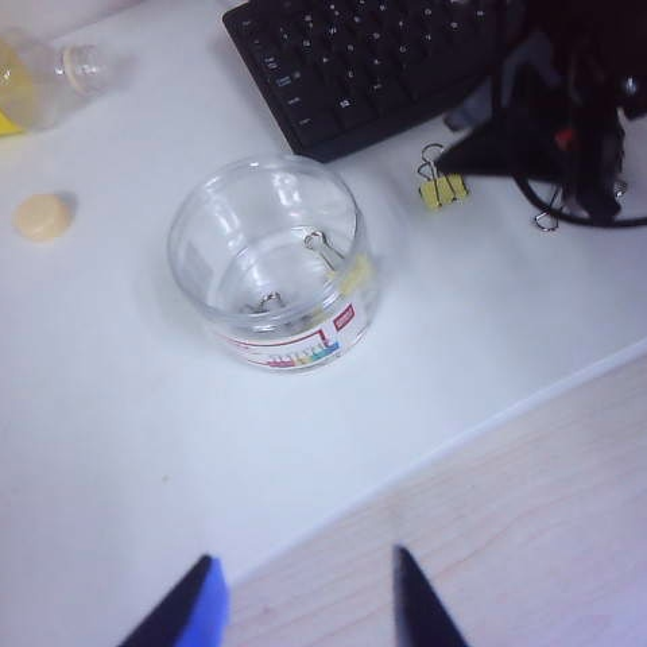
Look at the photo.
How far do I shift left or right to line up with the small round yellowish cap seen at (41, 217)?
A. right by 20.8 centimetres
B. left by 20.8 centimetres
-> B
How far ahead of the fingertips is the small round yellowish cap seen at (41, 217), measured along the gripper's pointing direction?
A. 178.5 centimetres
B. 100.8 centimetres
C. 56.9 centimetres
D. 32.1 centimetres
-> D
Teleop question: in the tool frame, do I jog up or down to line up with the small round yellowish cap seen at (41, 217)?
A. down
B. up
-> A
